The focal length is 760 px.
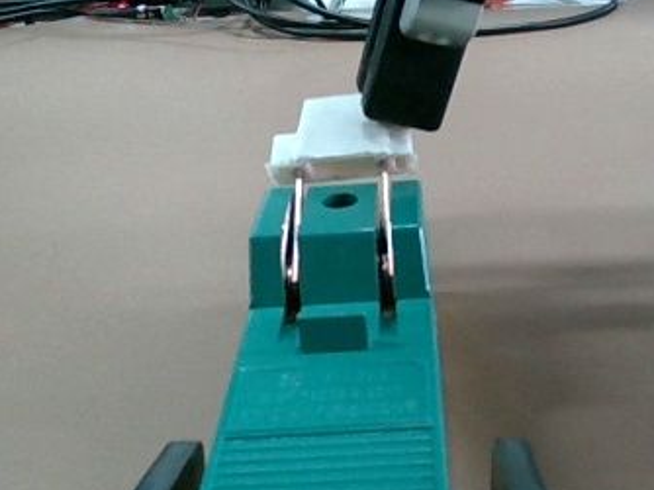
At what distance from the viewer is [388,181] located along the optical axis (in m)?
0.195

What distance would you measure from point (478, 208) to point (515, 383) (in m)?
0.102

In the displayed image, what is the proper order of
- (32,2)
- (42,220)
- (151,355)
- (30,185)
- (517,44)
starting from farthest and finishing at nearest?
1. (32,2)
2. (517,44)
3. (30,185)
4. (42,220)
5. (151,355)

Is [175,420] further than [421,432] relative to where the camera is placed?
Yes

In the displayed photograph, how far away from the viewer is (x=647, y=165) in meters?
0.301

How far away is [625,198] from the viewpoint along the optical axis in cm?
27.6

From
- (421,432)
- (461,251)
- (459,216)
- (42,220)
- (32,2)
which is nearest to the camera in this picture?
(421,432)

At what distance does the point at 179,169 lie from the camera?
343 millimetres

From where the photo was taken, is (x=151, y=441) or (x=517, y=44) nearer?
(x=151, y=441)

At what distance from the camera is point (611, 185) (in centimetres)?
28.8

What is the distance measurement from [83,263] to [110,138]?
0.129 meters

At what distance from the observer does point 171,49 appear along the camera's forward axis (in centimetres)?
53.9

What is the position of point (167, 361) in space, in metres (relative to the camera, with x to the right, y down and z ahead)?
(-0.044, 0.032, 0.219)

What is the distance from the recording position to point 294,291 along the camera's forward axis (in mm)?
179

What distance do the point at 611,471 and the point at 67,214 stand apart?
0.762 ft

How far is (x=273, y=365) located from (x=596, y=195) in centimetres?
17.3

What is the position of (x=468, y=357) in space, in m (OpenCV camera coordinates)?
(0.039, 0.031, 0.205)

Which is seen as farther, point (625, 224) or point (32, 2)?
point (32, 2)

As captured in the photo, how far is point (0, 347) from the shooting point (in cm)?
23.5

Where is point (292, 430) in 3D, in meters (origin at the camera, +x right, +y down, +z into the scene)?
(-0.006, 0.034, 0.144)

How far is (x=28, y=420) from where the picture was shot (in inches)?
8.03

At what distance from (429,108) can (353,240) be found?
0.172 ft

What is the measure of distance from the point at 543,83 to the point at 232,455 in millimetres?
325
